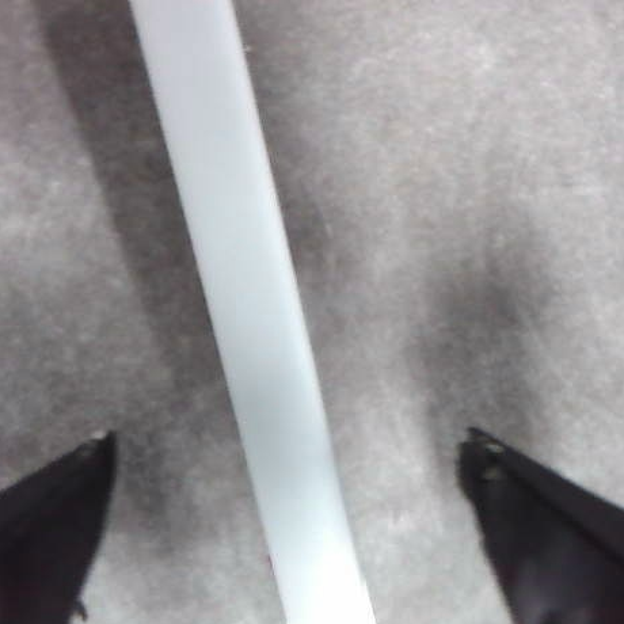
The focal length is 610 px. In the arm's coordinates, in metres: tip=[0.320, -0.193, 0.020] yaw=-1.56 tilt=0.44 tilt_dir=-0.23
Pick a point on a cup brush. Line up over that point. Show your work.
Cup brush: pixel (251, 326)
Spot straight below the gripper: (289, 451)
Error right in the image: about -0.009 m
Error up in the image: about 0.025 m
Image right, in the arm's axes = (cos(yaw), sin(yaw)) = (cos(-1.56), sin(-1.56)) = (0.011, -1.000)
Image up, in the arm's axes = (-sin(yaw), cos(yaw)) = (1.000, 0.011)
Move = error right * image right + error up * image up = -0.009 * (0.011, -1.000) + 0.025 * (1.000, 0.011) = (0.025, 0.009) m
Goal = tip + move = (0.320, -0.193) + (0.025, 0.009) = (0.345, -0.184) m
Length of the move = sqrt(0.025^2 + 0.009^2) = 0.027 m
Already lined up (within 0.02 m)? 0.027 >= 0.02, so no
